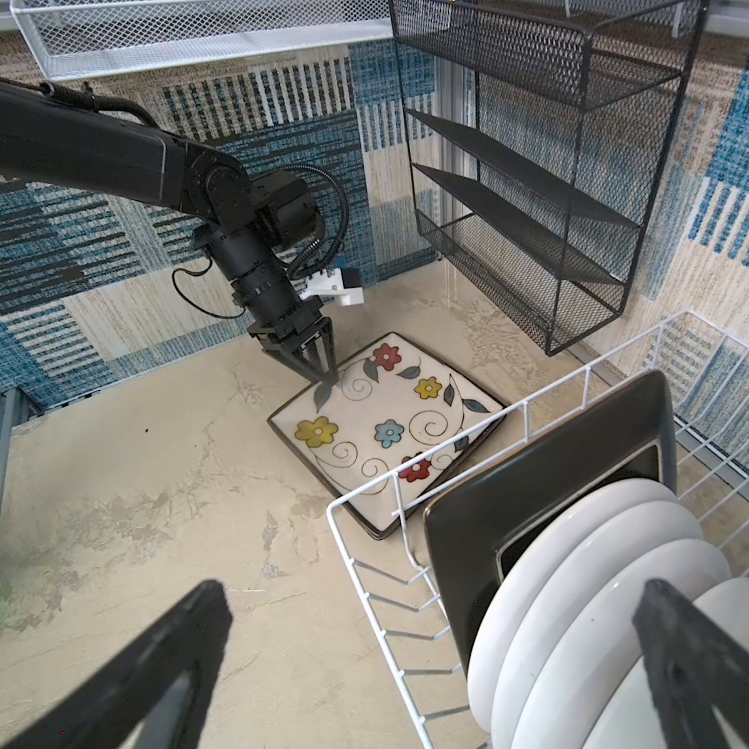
### In normalised coordinates running from -1 at the right edge to +1 at the left edge, is the round plate seen at x=596, y=653's horizontal coordinate positive or negative?
negative

### If this photo were mirrored side-to-side, on which side of centre would the round plate seen at x=596, y=653 be: right or left?
left

